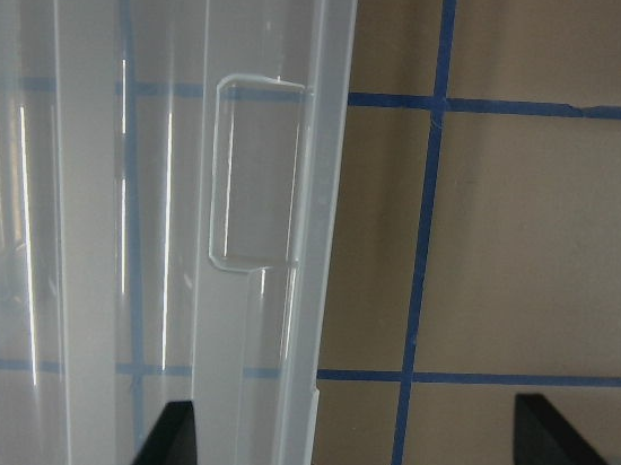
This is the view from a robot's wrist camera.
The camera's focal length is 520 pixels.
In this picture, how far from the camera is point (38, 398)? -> Approx. 46.4 centimeters
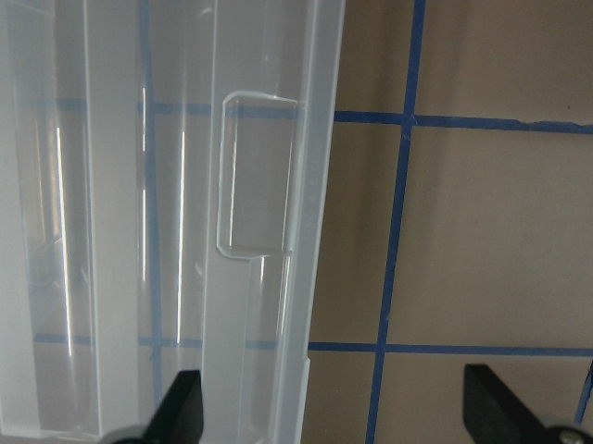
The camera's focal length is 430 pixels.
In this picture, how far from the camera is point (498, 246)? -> Approx. 43.2 centimeters
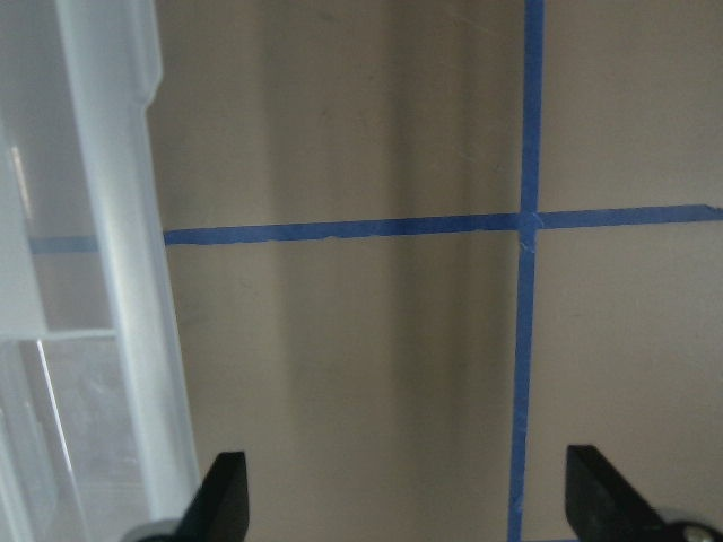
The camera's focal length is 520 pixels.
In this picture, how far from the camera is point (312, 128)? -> Approx. 28.9 centimeters
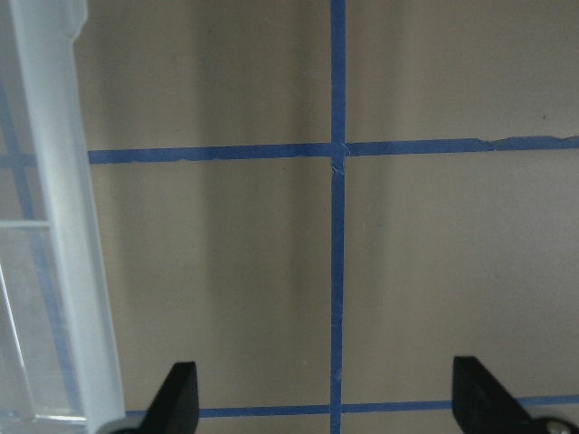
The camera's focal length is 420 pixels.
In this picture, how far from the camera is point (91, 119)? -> Approx. 29.9 centimeters
